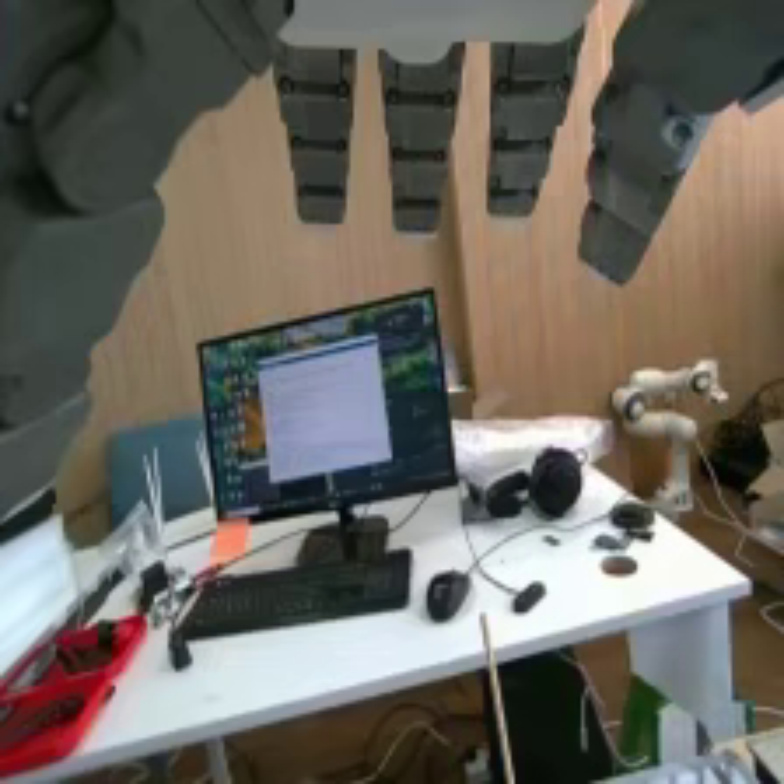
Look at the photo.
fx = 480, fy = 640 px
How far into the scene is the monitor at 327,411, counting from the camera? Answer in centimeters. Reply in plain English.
The monitor at 327,411 lies at roughly 106.0 centimeters from the camera.
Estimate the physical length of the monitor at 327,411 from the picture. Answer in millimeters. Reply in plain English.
The physical length of the monitor at 327,411 comes to roughly 535 millimeters.
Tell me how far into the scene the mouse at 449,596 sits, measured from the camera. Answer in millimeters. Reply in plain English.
The distance from the camera to the mouse at 449,596 is 791 millimeters.
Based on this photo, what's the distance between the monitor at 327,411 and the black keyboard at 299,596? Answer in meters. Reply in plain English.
Between the monitor at 327,411 and the black keyboard at 299,596, the distance is 0.303 meters.
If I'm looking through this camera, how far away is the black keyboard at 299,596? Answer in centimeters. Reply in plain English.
Seen from the camera, the black keyboard at 299,596 lies at a depth of 90.9 centimeters.
